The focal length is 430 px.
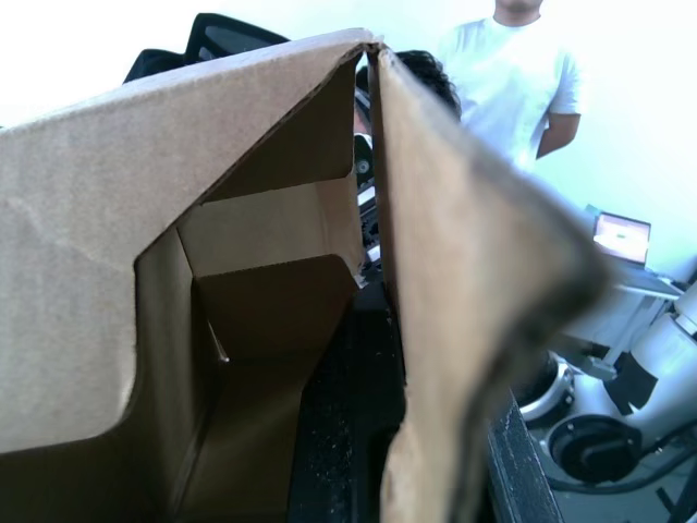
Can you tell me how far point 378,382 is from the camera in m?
0.07

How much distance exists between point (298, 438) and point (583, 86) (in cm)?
124.0

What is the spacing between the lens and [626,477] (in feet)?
1.14

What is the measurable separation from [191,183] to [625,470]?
1.384ft

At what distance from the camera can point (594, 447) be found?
1.125ft

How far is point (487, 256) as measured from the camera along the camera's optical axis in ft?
0.17

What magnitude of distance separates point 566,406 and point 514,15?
99.8 cm

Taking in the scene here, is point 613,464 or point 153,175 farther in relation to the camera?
point 613,464

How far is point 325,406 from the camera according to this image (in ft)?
0.21

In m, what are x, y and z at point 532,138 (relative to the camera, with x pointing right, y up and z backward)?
(0.488, 0.320, -1.134)

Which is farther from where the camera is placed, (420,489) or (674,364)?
(674,364)

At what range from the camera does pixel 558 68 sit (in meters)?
1.05

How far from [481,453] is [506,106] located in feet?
3.87

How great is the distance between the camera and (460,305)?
5.3 cm

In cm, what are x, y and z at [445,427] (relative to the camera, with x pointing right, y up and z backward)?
(1.2, -2.1, -5.4)

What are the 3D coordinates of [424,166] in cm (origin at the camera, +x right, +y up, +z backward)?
(1.1, 1.4, -6.4)

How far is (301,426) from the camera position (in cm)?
6.3

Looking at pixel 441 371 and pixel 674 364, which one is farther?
pixel 674 364

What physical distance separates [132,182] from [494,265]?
44 mm

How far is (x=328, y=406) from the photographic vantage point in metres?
0.06
